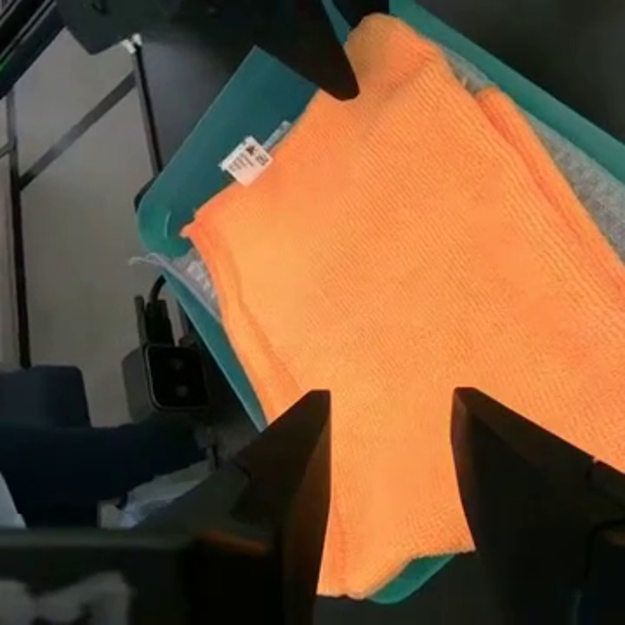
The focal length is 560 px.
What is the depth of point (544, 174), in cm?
19.7
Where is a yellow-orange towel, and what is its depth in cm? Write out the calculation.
Location: (421, 275)
Edges: (239, 356), (592, 224)
Size in pixels = sqrt((592 - 239)**2 + (356 - 224)**2) = 377 px
Real size ~ 15.9 cm
Distance = focal length * real size / size in pixels = 560 * 15.9 / 377 = 23.6 cm
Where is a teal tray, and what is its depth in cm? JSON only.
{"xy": [261, 101], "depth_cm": 31.7}
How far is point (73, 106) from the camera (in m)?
2.19
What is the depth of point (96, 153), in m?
2.03
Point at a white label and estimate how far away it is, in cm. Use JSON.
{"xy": [247, 162], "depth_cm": 28.9}
